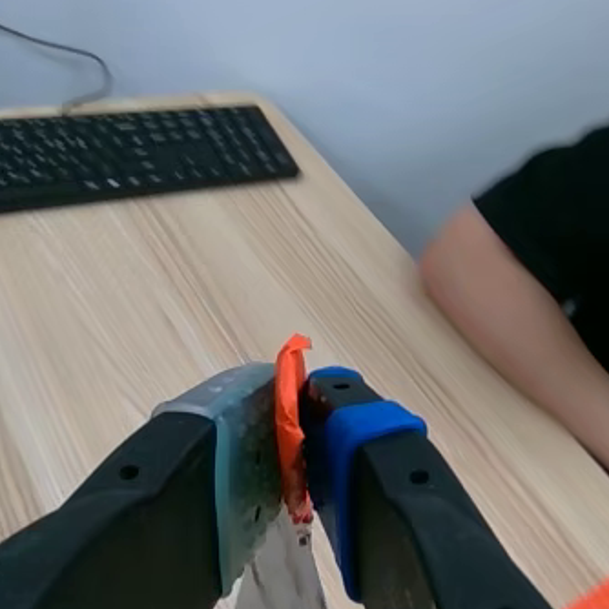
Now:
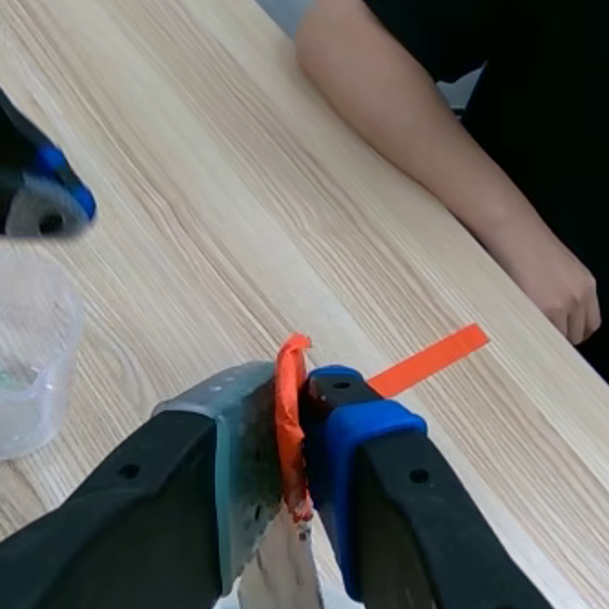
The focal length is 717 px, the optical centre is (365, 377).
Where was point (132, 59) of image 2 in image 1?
[263, 280]
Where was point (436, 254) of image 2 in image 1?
[572, 494]
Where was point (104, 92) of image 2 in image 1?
[238, 315]
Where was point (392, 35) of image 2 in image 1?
[525, 268]
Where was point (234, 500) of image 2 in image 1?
on the gripper
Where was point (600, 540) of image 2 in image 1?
out of view
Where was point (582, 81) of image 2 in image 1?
out of view
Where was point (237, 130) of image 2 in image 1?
[367, 356]
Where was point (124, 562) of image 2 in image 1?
on the gripper
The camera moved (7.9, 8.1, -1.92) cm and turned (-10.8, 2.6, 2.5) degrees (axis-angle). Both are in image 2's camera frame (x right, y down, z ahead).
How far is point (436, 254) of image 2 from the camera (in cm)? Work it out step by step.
Match in image 1: (572, 494)
Lens distortion: small
Without the rotation = (572, 494) rotated by (10.8, -2.6, -2.5) degrees = (537, 349)
Shift in x = 537 - 436 = 101 px
Pixels from centre = 537 - 365 = 172 px
Depth = (focal length * move right - pixels from centre * move ahead) / shift = (717 * 7.9 - 172 * (-1.92)) / 101 = (5664.3 - (-330.24)) / 101 = 5994.54 / 101 = 59.4 cm
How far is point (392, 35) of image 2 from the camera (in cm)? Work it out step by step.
Match in image 1: (525, 268)
Lens distortion: small
Without the rotation = (525, 268) rotated by (10.8, -2.6, -2.5) degrees = (490, 119)
Shift in x = 490 - 392 = 98 px
Pixels from centre = 490 - 365 = 125 px
Depth = (focal length * move right - pixels from centre * move ahead) / shift = (717 * 7.9 - 125 * (-1.92)) / 98 = (5664.3 - (-240)) / 98 = 5904.3 / 98 = 60.2 cm
